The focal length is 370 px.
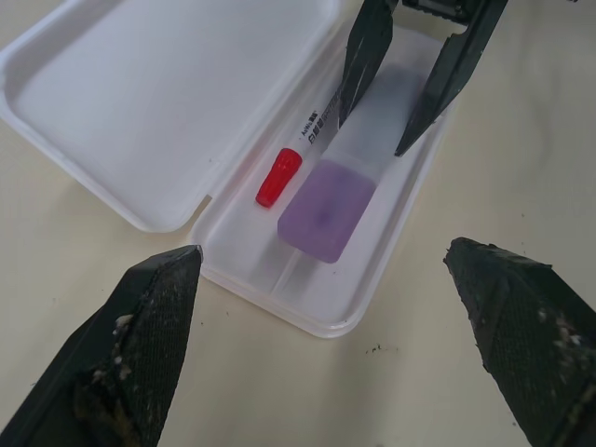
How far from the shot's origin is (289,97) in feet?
0.75

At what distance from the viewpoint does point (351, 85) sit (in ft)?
0.57

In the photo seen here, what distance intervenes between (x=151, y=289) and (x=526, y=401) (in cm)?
7.5

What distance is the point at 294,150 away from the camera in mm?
222

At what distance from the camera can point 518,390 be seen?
7.2 cm

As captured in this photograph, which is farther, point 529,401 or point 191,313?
point 191,313

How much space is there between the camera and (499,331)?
0.255ft

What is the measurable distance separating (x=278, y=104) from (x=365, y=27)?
7.0 centimetres

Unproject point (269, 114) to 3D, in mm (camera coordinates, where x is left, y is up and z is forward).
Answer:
(17, 68, 224)

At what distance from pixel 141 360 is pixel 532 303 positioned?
0.07 metres

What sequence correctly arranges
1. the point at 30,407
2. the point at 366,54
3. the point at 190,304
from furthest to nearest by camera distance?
the point at 366,54 → the point at 190,304 → the point at 30,407

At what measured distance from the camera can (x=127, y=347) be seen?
0.06 metres

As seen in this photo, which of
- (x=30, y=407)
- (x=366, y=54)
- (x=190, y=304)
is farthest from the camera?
(x=366, y=54)

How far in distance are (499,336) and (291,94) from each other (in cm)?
19.2

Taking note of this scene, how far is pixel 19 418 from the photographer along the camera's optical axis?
0.171ft

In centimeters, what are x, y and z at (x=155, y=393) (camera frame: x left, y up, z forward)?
(2.7, -3.2, 6.9)

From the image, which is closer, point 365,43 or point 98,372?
point 98,372

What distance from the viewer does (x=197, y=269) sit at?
9.9cm

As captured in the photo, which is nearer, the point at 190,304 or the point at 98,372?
the point at 98,372

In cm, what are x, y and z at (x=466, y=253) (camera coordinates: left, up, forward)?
(-4.3, -0.7, 9.3)

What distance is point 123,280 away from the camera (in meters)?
0.07
